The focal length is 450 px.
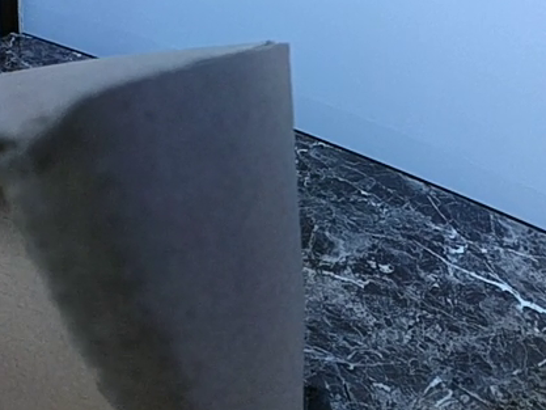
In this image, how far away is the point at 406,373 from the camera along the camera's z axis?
354mm

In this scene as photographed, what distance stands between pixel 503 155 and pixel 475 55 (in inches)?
5.57

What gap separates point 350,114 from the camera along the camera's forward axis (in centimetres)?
57.2

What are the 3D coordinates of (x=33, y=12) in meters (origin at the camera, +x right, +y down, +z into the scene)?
(-0.407, -0.316, 0.633)

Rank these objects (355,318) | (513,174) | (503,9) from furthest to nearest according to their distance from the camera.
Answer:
(513,174) → (503,9) → (355,318)

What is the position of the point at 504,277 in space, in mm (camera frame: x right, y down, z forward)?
(265, 86, 464)

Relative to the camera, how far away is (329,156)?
0.55 meters

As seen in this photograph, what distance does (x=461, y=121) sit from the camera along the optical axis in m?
0.53

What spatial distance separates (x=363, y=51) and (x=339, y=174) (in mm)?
153

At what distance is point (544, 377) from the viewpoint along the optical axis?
0.37 metres

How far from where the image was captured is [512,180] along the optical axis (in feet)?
1.79

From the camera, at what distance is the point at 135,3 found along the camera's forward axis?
568 mm

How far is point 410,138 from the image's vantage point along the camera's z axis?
56.3cm

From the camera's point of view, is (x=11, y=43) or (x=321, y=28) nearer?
(x=321, y=28)

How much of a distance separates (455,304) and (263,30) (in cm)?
39.4

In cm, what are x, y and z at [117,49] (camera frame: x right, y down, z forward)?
(-23.7, -23.2, 62.2)

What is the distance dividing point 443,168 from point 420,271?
18.9 centimetres

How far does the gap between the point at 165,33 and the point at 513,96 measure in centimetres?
47.0

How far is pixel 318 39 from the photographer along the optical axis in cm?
52.4

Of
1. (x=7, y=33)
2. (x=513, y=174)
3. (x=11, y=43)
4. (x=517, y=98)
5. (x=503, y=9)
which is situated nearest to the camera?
(x=503, y=9)

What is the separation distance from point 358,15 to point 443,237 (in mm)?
279

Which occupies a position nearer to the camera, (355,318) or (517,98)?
(355,318)

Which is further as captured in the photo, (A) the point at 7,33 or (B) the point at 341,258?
(A) the point at 7,33
